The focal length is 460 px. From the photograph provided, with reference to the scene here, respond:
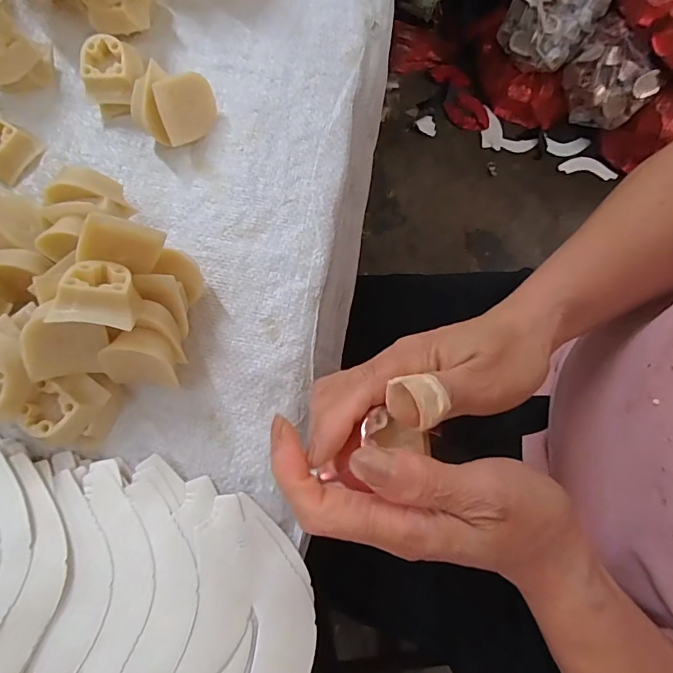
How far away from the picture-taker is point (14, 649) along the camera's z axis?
0.24 metres

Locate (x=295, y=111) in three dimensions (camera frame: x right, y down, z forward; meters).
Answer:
(-0.030, -0.163, 0.331)

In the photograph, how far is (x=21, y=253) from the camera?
0.28 m

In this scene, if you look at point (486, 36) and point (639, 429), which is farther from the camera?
point (486, 36)

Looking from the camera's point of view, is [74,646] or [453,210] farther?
[453,210]

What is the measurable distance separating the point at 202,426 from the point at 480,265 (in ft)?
3.01

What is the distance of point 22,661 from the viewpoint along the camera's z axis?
23.8cm

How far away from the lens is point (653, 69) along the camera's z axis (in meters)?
0.95

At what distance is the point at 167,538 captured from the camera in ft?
0.85

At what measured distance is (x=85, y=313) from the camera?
0.722 feet

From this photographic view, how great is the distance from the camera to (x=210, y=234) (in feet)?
1.02

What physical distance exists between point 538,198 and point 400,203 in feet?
1.10

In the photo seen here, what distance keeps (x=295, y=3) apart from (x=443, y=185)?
2.728 feet

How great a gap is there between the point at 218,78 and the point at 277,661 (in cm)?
38.4

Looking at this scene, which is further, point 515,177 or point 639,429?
point 515,177

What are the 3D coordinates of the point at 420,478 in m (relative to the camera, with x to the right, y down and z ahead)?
(0.031, 0.052, 0.166)

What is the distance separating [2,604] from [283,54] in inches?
15.30

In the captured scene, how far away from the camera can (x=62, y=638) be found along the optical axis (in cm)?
24.2

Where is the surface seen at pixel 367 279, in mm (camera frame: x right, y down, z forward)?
(33, -60, 485)

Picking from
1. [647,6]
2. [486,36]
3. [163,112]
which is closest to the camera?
[163,112]

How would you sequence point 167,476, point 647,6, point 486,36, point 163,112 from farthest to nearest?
point 486,36 > point 647,6 > point 163,112 > point 167,476

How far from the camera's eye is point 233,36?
0.35 m
